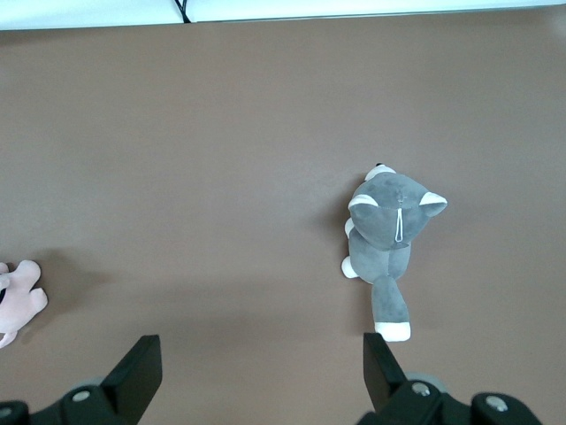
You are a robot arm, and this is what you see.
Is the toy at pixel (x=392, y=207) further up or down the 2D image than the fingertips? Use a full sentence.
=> The toy at pixel (x=392, y=207) is further up in the 2D image.
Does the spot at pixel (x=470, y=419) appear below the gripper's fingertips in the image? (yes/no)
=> Yes.
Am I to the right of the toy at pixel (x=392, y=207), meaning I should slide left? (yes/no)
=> No
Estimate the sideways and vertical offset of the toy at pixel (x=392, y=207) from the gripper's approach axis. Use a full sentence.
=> The alignment correction needed for the toy at pixel (x=392, y=207) in the end effector's frame is 0.16 metres to the right and 0.03 metres up.
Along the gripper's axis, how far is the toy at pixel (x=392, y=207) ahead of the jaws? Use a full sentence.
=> The axial distance from the jaws to the toy at pixel (x=392, y=207) is 0.32 metres.
